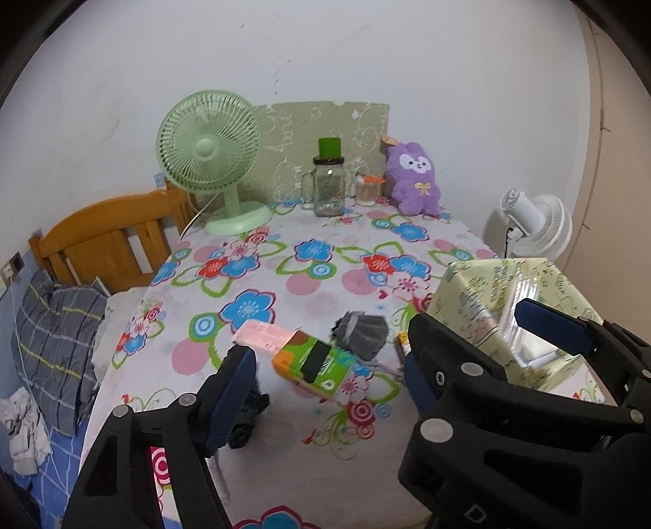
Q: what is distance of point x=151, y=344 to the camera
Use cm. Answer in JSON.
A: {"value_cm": 28.3}
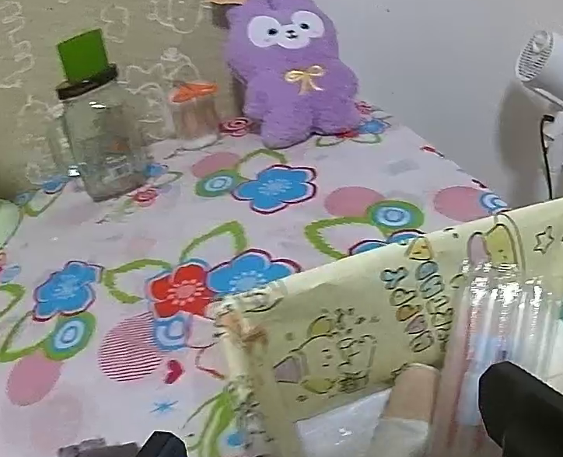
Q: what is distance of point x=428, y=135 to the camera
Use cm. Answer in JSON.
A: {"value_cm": 77.2}
